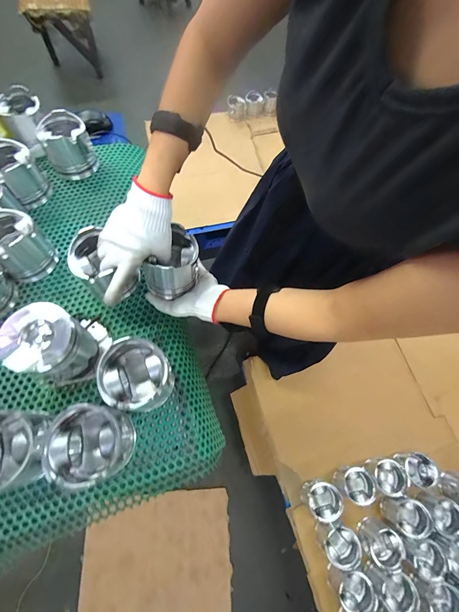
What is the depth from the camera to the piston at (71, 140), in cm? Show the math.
Edges: (51, 111), (85, 179)
Actual span parallel to the image plane ≈ 15.7 cm
Span in pixels = √((85 − 51)² + (179 − 111)²) = 76 px
Focal length ≈ 290 px
Depth = focal length × actual span / span in pixels = 290 × 15.7 / 76 = 59.9 cm
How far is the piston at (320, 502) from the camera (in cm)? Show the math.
Edges: (322, 480), (322, 523)
Actual span parallel to the image plane ≈ 12.2 cm
Span in pixels = 523 − 480 = 43 px
Depth = focal length × actual span / span in pixels = 290 × 12.2 / 43 = 82.3 cm
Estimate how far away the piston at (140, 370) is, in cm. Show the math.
Edges: (96, 375), (174, 375)
Actual span parallel to the image plane ≈ 11.5 cm
Span in pixels = 174 − 96 = 78 px
Depth = focal length × actual span / span in pixels = 290 × 11.5 / 78 = 42.8 cm
